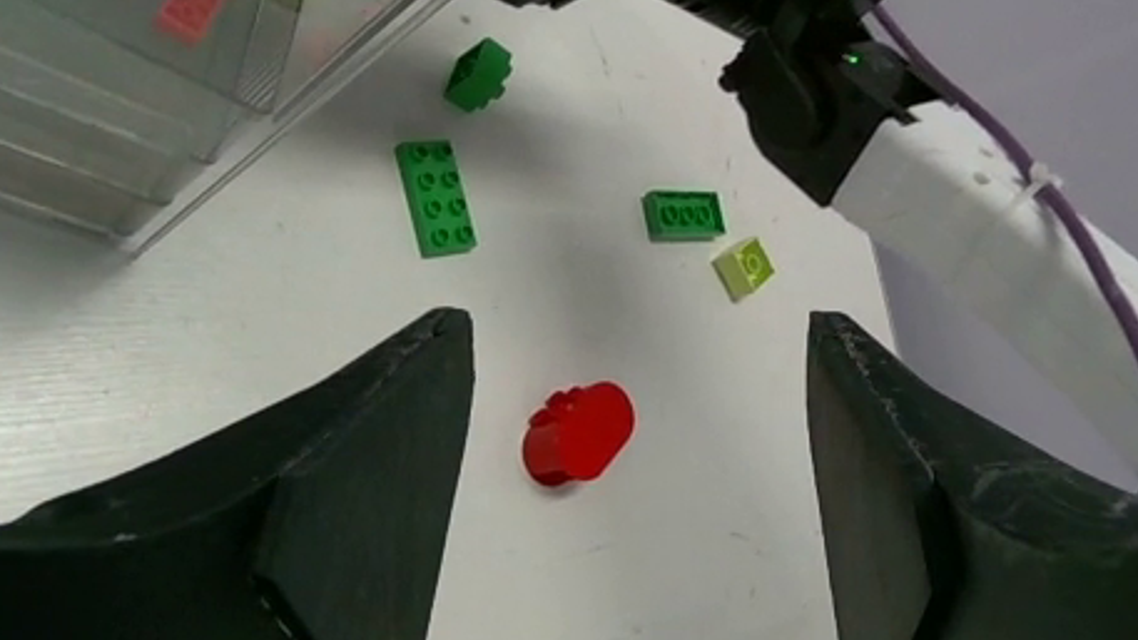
(1) How far does the camera sit from the green brick at 437,200?
Solution: 54.1 cm
(2) Does the small red lego at 581,429 surpass 3 cm in width? Answer yes or no.
Solution: yes
(3) Depth reading at the yellow-green brick at 743,267?
Solution: 68.8 cm
